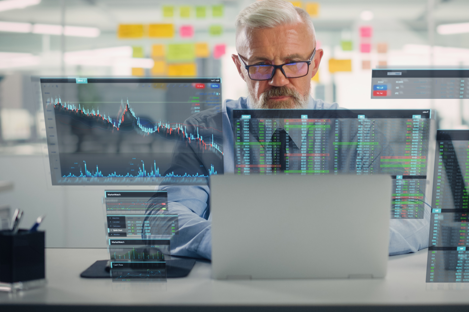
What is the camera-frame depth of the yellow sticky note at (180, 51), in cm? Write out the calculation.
Edges: (166, 52), (194, 52)
Real size across the line of sight ≈ 20.5 cm
Size in pixels = 194 - 166 = 28 px
Focal length ≈ 490 px
Depth = focal length · real size / size in pixels = 490 · 20.5 / 28 = 358.8 cm
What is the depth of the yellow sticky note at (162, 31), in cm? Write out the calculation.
Edges: (148, 30), (174, 30)
Real size across the line of sight ≈ 18.6 cm
Size in pixels = 174 - 148 = 26 px
Depth = focal length · real size / size in pixels = 490 · 18.6 / 26 = 350.5 cm
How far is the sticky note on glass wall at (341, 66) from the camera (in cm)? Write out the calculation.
Edges: (328, 65), (351, 64)
Real size across the line of sight ≈ 16.9 cm
Size in pixels = √((351 - 328)² + (65 - 64)²) = 23 px
Depth = focal length · real size / size in pixels = 490 · 16.9 / 23 = 360.0 cm
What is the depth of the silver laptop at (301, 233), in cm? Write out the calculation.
Edges: (211, 227), (388, 227)
Real size across the line of sight ≈ 37.5 cm
Size in pixels = 388 - 211 = 177 px
Depth = focal length · real size / size in pixels = 490 · 37.5 / 177 = 103.8 cm
